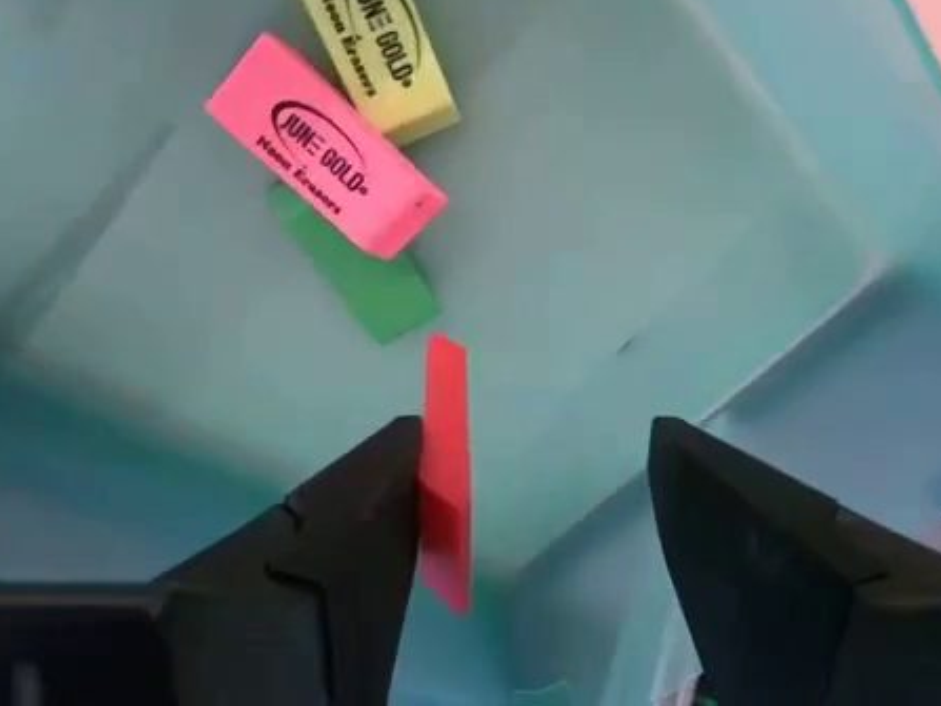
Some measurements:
- The gripper's maximum opening is 0.4 inches. Is the pink eraser at <283, 112> too wide to go between the fingers? (yes/no)
- yes
- Say right or left: which way should the pink eraser at <283, 112> move to be centred horizontally in this photo?
- right
